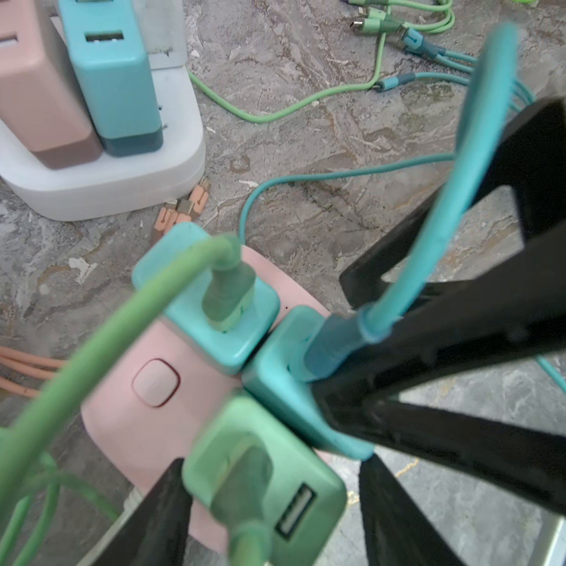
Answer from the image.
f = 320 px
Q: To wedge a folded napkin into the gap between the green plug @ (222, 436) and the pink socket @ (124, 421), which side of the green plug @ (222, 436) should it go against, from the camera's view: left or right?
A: Left.
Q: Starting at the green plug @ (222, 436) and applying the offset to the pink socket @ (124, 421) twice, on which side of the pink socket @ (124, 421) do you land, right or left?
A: Left.
